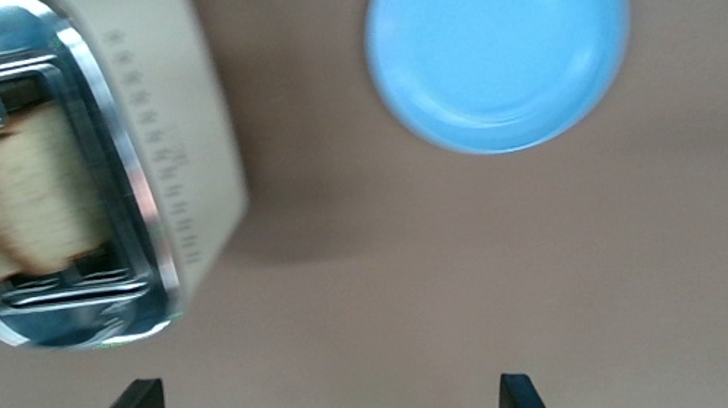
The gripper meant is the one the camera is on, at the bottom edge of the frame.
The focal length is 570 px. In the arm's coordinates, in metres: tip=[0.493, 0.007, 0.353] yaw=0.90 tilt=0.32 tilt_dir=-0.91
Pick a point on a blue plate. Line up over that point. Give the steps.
Blue plate: at (498, 24)
Spot straight below the gripper: (390, 91)
Gap right in the image ~ 0.088 m
Gap up in the image ~ 0.053 m
Image right, in the arm's axes = (cos(yaw), sin(yaw)) = (cos(0.90), sin(0.90)) = (0.622, 0.783)
Image up, in the arm's axes = (-sin(yaw), cos(yaw)) = (-0.783, 0.622)
Move = gap right * image right + gap up * image up = 0.088 * (0.622, 0.783) + 0.053 * (-0.783, 0.622) = (0.013, 0.102) m
New position = tip + move = (0.493, 0.007) + (0.013, 0.102) = (0.506, 0.109) m
Distance to move = sqrt(0.013**2 + 0.102**2) = 0.103 m
Lined up already (within 0.02 m)? 0.103 >= 0.02, so no
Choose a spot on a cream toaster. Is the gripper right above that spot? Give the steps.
Cream toaster: at (180, 147)
Spot straight below the gripper: (390, 91)
Gap right in the image ~ -0.144 m
Gap up in the image ~ -0.013 m
Image right, in the arm's axes = (cos(yaw), sin(yaw)) = (cos(0.90), sin(0.90)) = (0.622, 0.783)
Image up, in the arm's axes = (-sin(yaw), cos(yaw)) = (-0.783, 0.622)
Move = gap right * image right + gap up * image up = -0.144 * (0.622, 0.783) + (-0.013) * (-0.783, 0.622) = (-0.079, -0.121) m
New position = tip + move = (0.493, 0.007) + (-0.079, -0.121) = (0.414, -0.114) m
Distance to move = sqrt((-0.079)**2 + (-0.121)**2) = 0.145 m
Lined up (within 0.02 m)? 0.145 >= 0.02, so no
